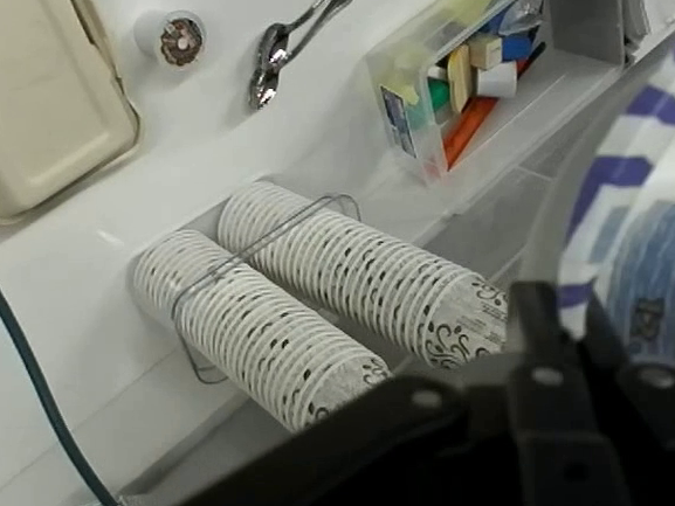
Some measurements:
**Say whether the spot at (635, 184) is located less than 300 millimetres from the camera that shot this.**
Yes

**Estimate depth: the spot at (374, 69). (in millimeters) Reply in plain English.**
Roughly 939 millimetres.

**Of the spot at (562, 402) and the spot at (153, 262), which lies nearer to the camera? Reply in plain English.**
The spot at (562, 402) is nearer.

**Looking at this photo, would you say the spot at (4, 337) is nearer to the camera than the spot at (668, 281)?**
No

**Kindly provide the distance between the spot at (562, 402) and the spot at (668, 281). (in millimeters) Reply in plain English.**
74 millimetres

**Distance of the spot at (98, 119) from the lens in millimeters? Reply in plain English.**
About 673 millimetres.

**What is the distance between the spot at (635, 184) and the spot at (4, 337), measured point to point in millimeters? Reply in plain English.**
About 720 millimetres, straight-line.

